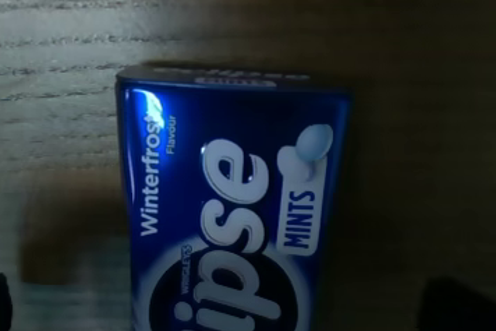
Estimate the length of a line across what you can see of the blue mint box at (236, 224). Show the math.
True size ≈ 3.3 cm
Edge pixels: (130, 224), (325, 224)
Size in pixels = 325 − 130 = 195 px
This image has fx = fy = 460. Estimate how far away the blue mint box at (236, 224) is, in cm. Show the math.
Distance = focal length × true size ÷ size in pixels = 460 × 3.3 ÷ 195 = 7.8 cm
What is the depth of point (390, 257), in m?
0.104
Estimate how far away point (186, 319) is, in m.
0.081
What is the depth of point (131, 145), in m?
0.074
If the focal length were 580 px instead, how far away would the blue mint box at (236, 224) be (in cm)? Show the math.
Distance = focal length × true size ÷ size in pixels = 580 × 3.3 ÷ 195 = 9.8 cm
